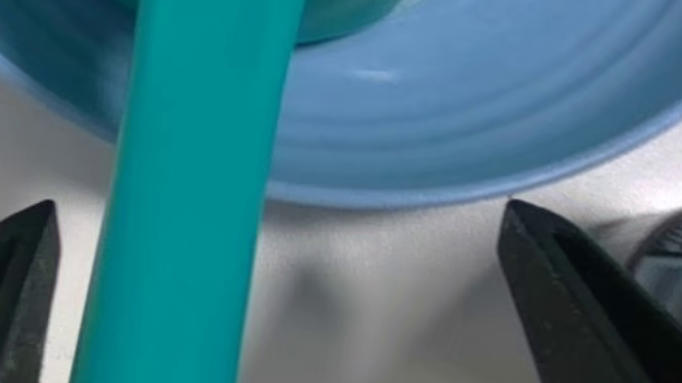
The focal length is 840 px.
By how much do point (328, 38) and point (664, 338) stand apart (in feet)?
0.291

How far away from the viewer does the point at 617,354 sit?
0.097 m

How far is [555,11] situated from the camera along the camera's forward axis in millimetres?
177

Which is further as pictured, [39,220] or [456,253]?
[456,253]

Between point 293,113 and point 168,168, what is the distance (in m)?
0.071

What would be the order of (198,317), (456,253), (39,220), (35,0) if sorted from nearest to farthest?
(198,317)
(39,220)
(35,0)
(456,253)

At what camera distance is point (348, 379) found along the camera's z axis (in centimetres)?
16.6

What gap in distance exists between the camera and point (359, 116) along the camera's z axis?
0.536 ft

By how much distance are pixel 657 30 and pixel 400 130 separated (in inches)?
2.14

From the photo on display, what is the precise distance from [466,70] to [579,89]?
0.069 feet

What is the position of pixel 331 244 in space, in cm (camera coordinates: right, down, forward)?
(-0.2, 1.1, 17.1)

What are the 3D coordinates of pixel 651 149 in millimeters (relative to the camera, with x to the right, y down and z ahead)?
(64, -8, 188)

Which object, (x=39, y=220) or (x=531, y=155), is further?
(x=531, y=155)

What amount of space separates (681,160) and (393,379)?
3.04 inches

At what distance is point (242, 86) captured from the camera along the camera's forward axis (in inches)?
3.81

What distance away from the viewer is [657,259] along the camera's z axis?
5.60 inches

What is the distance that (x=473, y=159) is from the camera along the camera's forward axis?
15.9cm

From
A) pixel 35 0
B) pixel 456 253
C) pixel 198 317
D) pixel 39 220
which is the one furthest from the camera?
pixel 456 253

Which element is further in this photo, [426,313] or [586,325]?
[426,313]

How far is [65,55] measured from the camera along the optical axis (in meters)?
0.149

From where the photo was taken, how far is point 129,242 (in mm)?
88

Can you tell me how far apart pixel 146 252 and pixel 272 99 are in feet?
0.077

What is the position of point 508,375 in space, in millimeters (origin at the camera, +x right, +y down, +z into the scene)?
(33, 37, 172)
